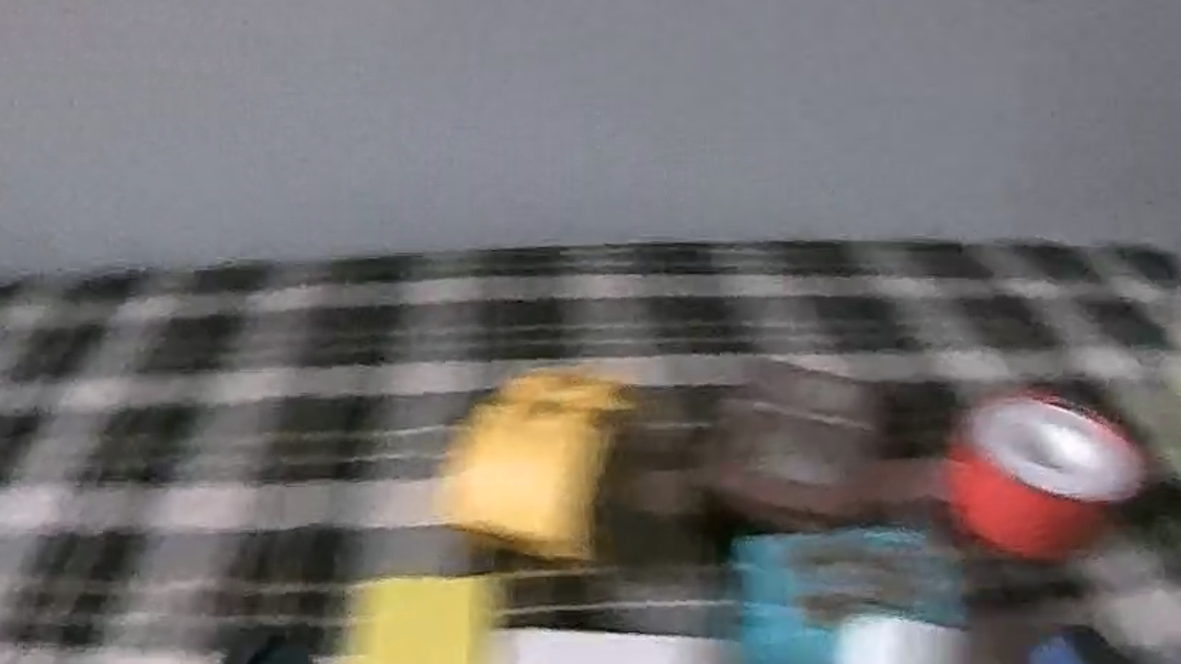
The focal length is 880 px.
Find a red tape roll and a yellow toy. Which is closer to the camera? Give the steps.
Red tape roll: pixel (1034, 471), depth ≈ 23.4 cm
Yellow toy: pixel (526, 459), depth ≈ 20.6 cm
Depths: 20.6 < 23.4
Closer: yellow toy
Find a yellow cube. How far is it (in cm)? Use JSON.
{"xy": [414, 633], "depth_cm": 17.3}
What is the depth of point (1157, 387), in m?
0.315
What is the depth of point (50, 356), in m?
0.305
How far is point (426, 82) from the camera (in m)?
0.363
